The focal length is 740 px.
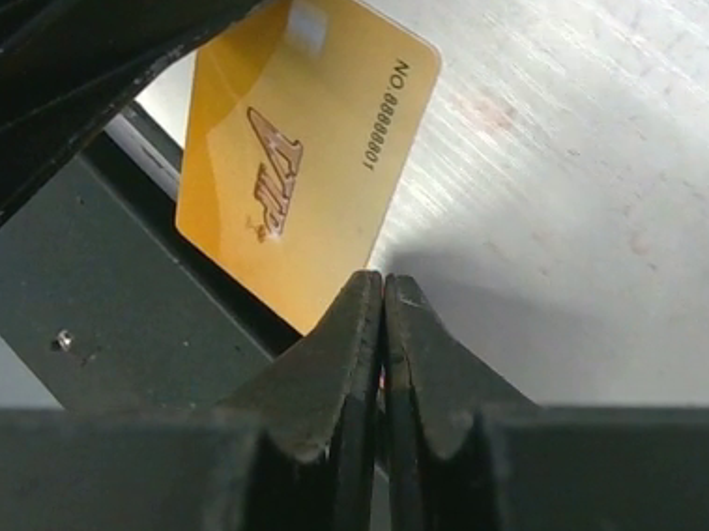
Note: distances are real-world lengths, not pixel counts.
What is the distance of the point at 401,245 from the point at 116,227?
0.102 m

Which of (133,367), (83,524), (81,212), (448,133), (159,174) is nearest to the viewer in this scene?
(83,524)

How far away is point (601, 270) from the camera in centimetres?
12.1

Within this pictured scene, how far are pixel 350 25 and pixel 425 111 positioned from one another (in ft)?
0.067

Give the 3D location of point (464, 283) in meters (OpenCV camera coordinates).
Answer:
(0.021, 0.003, 0.142)

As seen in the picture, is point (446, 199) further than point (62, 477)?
Yes

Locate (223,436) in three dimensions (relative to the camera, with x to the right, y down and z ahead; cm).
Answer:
(-0.6, 0.8, 3.4)

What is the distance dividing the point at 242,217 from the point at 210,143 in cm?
1.9

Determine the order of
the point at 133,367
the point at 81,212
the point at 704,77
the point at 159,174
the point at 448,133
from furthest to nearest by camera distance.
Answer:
1. the point at 133,367
2. the point at 81,212
3. the point at 159,174
4. the point at 448,133
5. the point at 704,77

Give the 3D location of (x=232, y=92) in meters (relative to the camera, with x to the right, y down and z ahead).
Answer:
(-0.025, -0.036, 0.154)

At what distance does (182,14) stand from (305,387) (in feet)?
0.211

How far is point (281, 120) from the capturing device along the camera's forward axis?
14.9 cm

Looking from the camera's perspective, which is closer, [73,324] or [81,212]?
[81,212]

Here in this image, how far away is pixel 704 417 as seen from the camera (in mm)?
34

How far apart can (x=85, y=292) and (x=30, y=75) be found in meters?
0.148

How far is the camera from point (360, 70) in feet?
0.431

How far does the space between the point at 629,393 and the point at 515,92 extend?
2.26 inches

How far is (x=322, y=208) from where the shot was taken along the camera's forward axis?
0.154 metres

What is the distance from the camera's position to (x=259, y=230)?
17.1 cm

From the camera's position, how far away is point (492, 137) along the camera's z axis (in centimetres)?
12.1

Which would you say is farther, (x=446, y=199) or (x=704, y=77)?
(x=446, y=199)

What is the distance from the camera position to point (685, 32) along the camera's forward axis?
0.307 ft

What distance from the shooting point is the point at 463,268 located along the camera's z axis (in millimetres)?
140
